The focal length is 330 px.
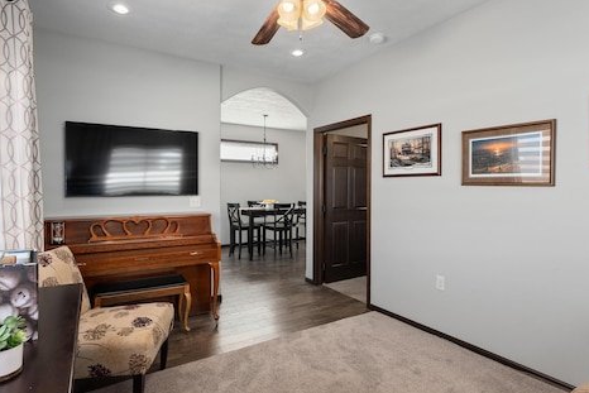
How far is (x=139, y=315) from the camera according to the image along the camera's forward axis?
83.9 inches

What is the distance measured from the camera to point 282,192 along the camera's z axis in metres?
7.97

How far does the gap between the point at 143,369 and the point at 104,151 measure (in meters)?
2.11

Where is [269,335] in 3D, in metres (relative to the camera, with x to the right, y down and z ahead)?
(-0.23, 1.21, 2.91)

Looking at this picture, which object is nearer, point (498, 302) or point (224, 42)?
point (498, 302)

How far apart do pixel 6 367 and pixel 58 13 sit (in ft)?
9.08

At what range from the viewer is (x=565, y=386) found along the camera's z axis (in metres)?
2.23

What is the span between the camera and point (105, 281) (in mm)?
3000

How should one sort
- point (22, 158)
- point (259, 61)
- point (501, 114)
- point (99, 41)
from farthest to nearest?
point (259, 61)
point (99, 41)
point (501, 114)
point (22, 158)

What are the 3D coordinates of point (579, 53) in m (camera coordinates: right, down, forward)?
(1.77, -0.89, 2.11)

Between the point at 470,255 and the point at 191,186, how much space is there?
270cm

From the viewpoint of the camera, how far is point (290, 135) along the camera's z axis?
26.3 feet

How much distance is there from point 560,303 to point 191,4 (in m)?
3.30

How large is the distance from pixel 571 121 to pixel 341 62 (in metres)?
2.21

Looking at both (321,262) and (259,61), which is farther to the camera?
(321,262)

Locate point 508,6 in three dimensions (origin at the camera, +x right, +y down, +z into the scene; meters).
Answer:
(1.55, -1.38, 2.43)

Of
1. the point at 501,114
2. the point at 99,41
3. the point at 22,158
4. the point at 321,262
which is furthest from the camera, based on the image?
the point at 321,262

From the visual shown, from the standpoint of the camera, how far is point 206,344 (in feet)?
8.95

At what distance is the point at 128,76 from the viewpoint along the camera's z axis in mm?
3152

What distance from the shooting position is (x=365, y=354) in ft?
8.61

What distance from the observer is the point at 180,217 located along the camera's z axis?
11.0ft

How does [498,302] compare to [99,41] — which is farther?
[99,41]

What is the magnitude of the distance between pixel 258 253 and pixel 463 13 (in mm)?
4907
